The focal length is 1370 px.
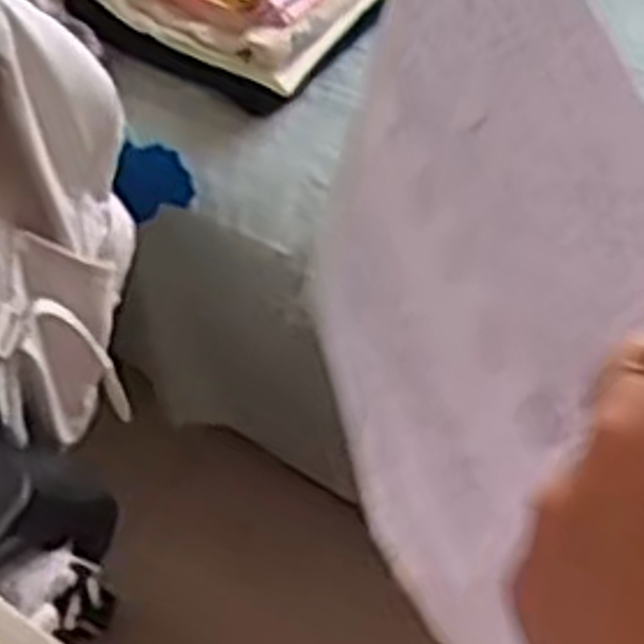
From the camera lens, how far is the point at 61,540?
3.419 ft

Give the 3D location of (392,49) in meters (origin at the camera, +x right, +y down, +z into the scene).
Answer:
(0.026, -0.101, 0.500)

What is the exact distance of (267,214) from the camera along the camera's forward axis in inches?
46.79

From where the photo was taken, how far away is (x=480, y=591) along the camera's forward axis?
0.52 meters

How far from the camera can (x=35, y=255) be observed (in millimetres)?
1002

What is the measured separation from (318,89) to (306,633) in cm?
57.1

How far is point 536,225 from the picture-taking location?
17.71 inches

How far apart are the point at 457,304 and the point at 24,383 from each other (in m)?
0.59

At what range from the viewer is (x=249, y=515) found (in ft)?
4.73

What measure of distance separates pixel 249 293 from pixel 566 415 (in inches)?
31.39

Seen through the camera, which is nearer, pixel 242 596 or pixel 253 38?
pixel 253 38

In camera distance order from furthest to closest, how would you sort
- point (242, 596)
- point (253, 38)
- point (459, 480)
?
point (242, 596), point (253, 38), point (459, 480)

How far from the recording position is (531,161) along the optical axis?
0.44 meters

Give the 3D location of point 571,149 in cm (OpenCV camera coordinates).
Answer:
(7.7, -5.3, 42.0)

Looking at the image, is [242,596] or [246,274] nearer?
[246,274]

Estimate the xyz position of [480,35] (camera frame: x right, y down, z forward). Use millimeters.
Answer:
(53, -96, 451)

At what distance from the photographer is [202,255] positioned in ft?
4.01

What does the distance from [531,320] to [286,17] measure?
2.581 ft

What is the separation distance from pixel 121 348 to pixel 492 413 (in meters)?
0.94

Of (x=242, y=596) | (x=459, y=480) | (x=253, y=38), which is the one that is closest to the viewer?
(x=459, y=480)

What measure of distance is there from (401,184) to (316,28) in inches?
28.18

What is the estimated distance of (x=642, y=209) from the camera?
0.39m

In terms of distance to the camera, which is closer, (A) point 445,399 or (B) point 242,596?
(A) point 445,399
